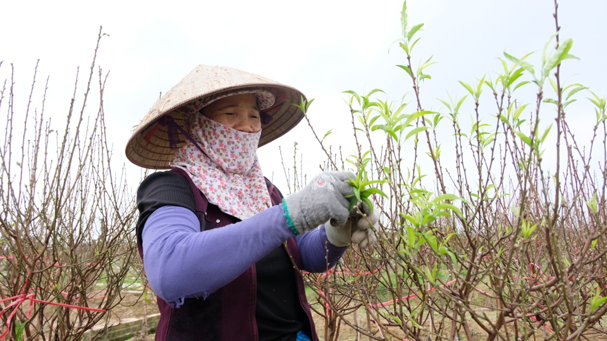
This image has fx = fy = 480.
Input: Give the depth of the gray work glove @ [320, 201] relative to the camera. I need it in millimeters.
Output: 909 millimeters.
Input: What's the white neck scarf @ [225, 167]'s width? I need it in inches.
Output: 8.5 inches.
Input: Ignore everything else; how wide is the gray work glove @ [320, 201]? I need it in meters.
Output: 0.099 meters.
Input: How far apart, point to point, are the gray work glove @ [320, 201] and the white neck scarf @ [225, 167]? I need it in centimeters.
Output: 44.4 centimeters.
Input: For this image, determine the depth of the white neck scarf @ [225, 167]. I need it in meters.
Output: 1.277 meters.
